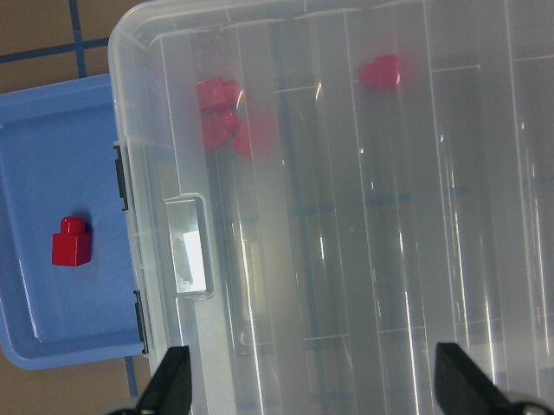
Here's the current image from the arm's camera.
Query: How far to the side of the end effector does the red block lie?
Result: 26 cm to the left
